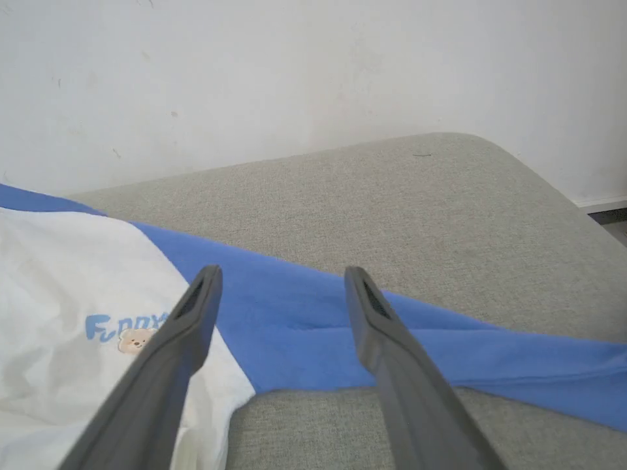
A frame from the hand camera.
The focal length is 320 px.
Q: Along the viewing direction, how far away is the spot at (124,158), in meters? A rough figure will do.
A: Around 0.55 m.
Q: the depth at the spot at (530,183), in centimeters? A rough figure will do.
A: Around 37 cm.
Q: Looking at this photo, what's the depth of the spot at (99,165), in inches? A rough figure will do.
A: Around 22 in.
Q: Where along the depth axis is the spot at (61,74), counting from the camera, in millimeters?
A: Around 443 mm.
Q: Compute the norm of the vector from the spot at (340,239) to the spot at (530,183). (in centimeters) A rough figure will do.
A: Around 23 cm.
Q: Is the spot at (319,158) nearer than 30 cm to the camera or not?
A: No.
